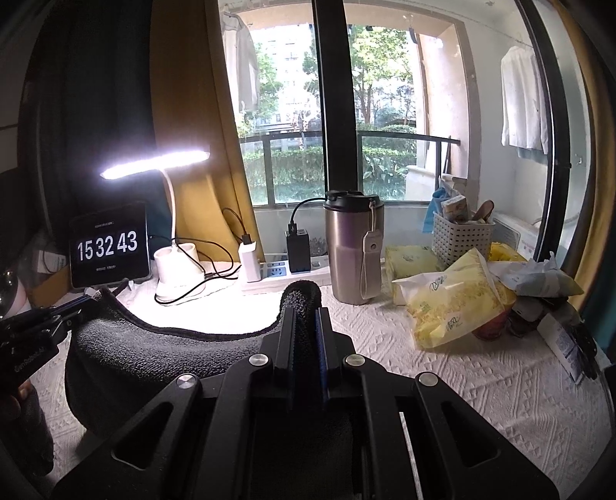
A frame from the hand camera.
how far away is the surface at (199, 225) from the camera in this shot
Round it. Tell me briefly.
=> It's 0.43m away.
Does the surface at (438, 326) appear deeper in the image than the surface at (405, 324)? Reply YES or NO.
=> NO.
How long would a straight line from the surface at (225, 272) to the surface at (438, 326) be? Round it. Tell me briefly.
=> Straight line: 0.40m.
In three-dimensional space, how far apart are the surface at (199, 225) and the surface at (412, 75)? Round it. Tell me briefly.
=> The distance is about 2.82m.
